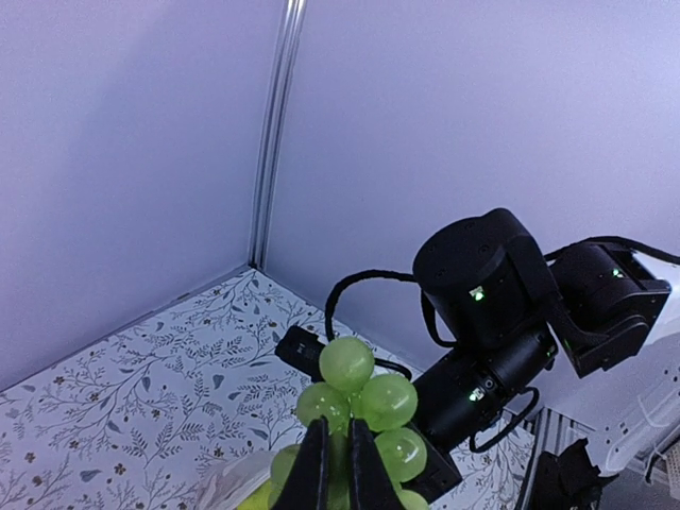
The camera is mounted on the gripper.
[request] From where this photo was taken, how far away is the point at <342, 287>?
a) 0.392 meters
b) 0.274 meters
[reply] b
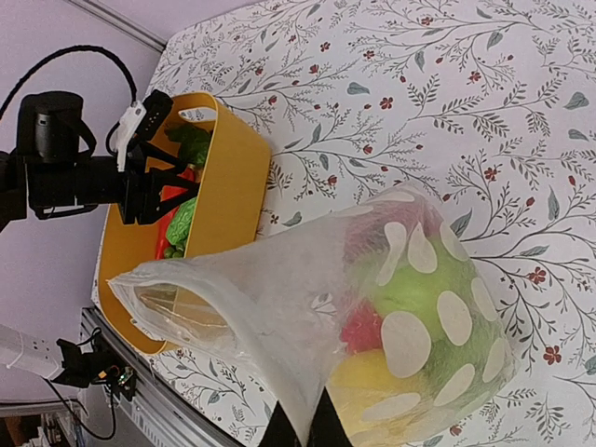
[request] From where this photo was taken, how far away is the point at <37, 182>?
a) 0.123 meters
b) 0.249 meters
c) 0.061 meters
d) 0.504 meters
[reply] b
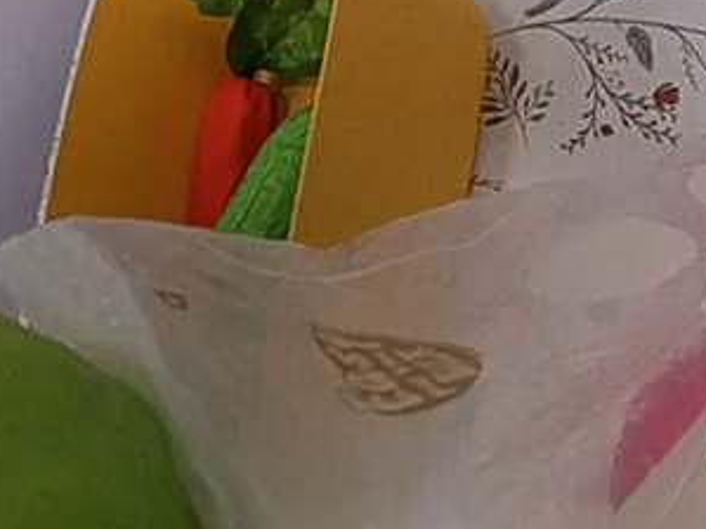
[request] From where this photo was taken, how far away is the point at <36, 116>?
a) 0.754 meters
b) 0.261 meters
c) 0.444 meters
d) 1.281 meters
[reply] a
